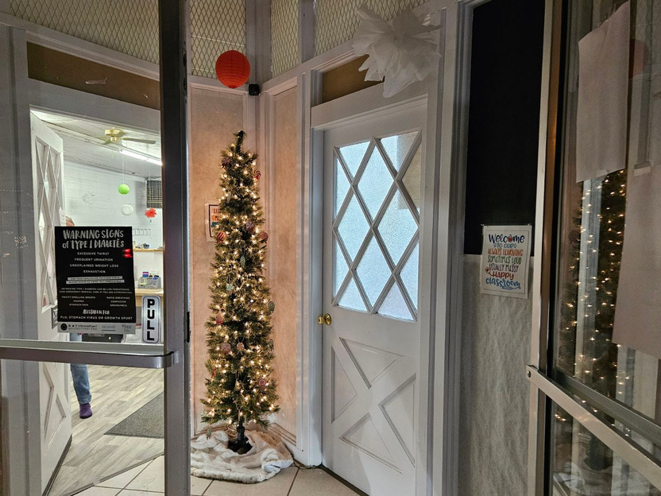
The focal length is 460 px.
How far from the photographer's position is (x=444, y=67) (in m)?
2.09

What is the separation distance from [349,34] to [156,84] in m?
1.64

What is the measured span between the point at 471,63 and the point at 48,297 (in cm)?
187

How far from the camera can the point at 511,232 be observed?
73.5 inches

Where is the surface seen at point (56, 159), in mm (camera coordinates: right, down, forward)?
(-848, -274, 1389)

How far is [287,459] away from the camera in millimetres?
2961

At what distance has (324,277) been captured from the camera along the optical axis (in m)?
2.95

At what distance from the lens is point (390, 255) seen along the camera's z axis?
250cm

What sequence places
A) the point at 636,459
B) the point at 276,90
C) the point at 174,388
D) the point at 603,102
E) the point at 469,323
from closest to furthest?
1. the point at 636,459
2. the point at 603,102
3. the point at 174,388
4. the point at 469,323
5. the point at 276,90

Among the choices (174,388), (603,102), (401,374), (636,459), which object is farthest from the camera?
(401,374)

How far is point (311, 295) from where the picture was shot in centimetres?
293

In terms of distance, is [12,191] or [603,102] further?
[12,191]

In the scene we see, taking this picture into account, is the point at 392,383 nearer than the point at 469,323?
No

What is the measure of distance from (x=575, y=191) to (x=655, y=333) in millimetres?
431

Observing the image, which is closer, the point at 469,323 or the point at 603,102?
the point at 603,102

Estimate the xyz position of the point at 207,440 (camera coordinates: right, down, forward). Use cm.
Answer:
(-84, 132, 309)

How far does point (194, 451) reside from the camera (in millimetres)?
2964

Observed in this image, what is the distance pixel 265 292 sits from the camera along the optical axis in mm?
3048

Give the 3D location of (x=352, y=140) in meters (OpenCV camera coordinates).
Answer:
(0.12, -0.62, 2.73)

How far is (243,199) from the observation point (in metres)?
2.98

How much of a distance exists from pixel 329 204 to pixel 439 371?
1254 mm

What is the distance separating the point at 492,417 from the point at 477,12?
169 centimetres

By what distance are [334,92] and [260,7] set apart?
3.40 ft
